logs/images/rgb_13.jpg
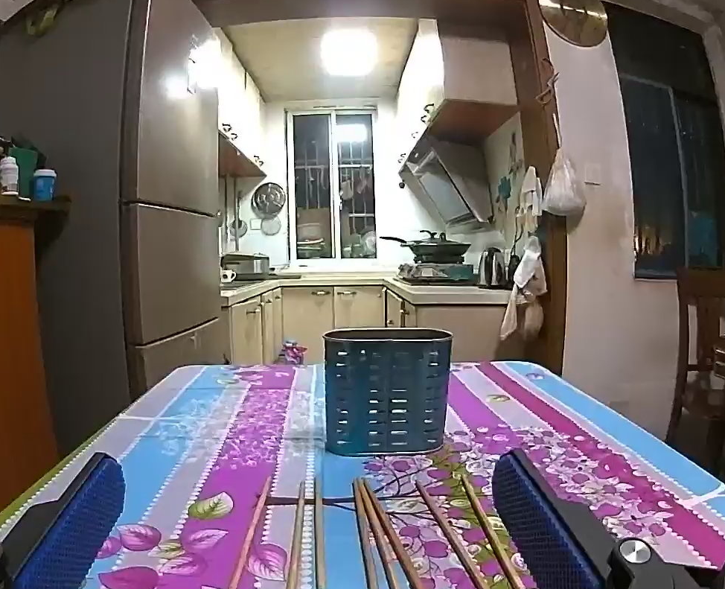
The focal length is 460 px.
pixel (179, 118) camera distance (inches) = 46.2
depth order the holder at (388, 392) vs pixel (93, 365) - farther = pixel (93, 365)
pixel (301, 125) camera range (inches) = 150.7
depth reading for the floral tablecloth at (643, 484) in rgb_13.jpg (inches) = 15.9
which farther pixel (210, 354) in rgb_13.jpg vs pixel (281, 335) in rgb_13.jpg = pixel (281, 335) in rgb_13.jpg
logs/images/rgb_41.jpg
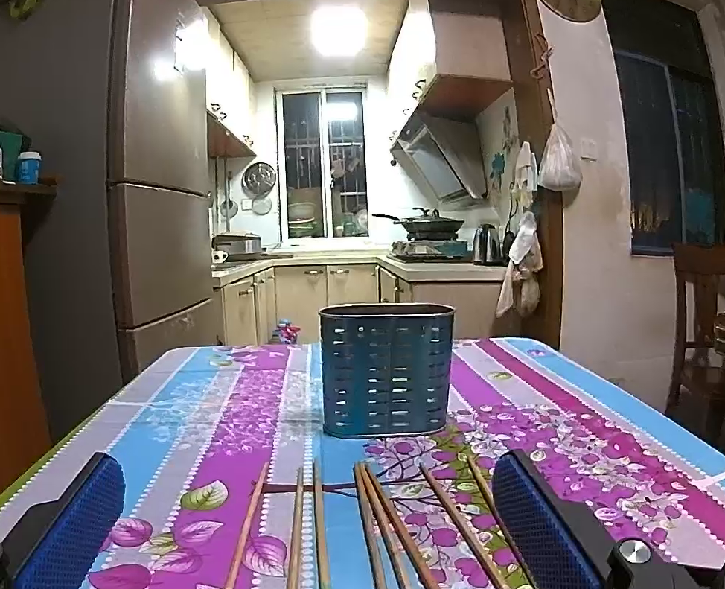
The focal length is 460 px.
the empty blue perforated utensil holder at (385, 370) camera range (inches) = 19.3
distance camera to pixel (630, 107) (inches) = 66.4
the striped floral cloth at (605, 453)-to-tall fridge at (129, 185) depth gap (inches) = 20.5
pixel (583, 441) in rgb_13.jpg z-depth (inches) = 21.0
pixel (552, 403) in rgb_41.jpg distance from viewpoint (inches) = 23.0
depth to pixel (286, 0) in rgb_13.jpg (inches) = 64.6
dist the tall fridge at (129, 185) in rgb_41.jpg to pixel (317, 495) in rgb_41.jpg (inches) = 34.6
